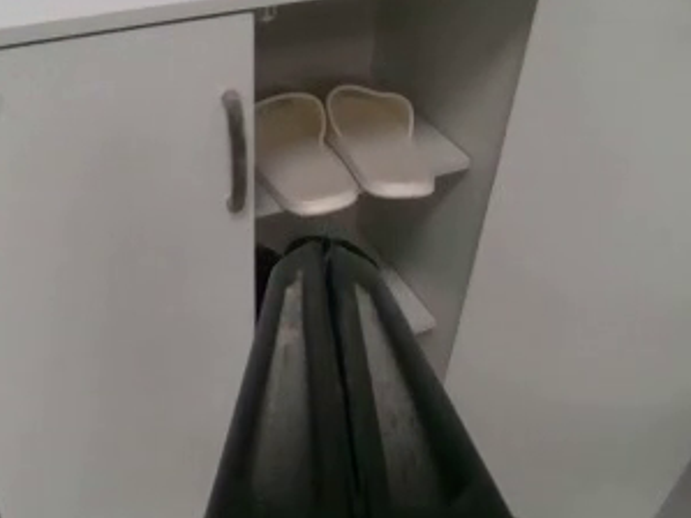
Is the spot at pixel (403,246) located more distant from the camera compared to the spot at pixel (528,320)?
Yes
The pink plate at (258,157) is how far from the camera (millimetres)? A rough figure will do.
I can't see the pink plate here.
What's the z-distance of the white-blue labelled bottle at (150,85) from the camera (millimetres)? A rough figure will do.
I can't spot any white-blue labelled bottle.
